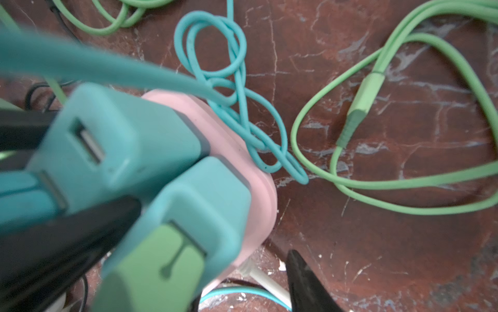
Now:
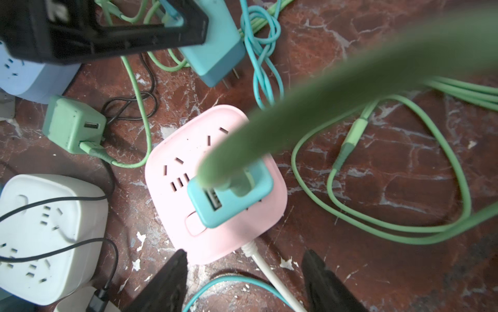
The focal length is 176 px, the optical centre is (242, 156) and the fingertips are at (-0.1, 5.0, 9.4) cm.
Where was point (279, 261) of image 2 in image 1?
[277, 264]
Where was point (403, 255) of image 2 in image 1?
[424, 241]
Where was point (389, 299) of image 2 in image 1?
[407, 290]
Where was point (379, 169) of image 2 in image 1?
[397, 141]
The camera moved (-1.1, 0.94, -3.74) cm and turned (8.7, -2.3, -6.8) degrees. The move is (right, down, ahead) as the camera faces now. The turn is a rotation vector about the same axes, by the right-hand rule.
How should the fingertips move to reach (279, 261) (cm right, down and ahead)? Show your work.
In image 1: (277, 264)
Lens distortion: small
Corrected for the turn = (277, 264) rotated by (-8.7, 2.3, 6.8) degrees = (273, 310)
Shift in y = 310 − 261 = 49 px
Pixels from centre = 310 − 156 = 154 px
Depth = (focal length × move down − pixels from centre × move ahead) / shift = (176 × 0.94 − 154 × (-3.74)) / 49 = (165.44 − (-575.96)) / 49 = 741.4 / 49 = 15.1 cm
Right of the camera ≈ 3.1 cm
Down from the camera ≈ 8.4 cm
From the fingertips = (right, down, depth) − fingertips = (3.1, 8.4, 15.1) − (-0.1, 5.0, 9.4) = (3.2, 3.4, 5.7) cm
Between the fingers? no
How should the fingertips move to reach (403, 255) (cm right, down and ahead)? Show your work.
In image 1: (424, 241)
Lens distortion: small
Corrected for the turn = (424, 241) rotated by (-8.7, 2.3, 6.8) degrees = (445, 308)
Shift in y = 308 − 255 = 53 px
Pixels from centre = 308 − 156 = 152 px
Depth = (focal length × move down − pixels from centre × move ahead) / shift = (176 × 0.94 − 152 × (-3.74)) / 53 = (165.44 − (-568.48)) / 53 = 733.92 / 53 = 13.8 cm
Right of the camera ≈ 12.7 cm
Down from the camera ≈ 7.2 cm
From the fingertips = (right, down, depth) − fingertips = (12.7, 7.2, 13.8) − (-0.1, 5.0, 9.4) = (12.8, 2.2, 4.4) cm
Between the fingers? no
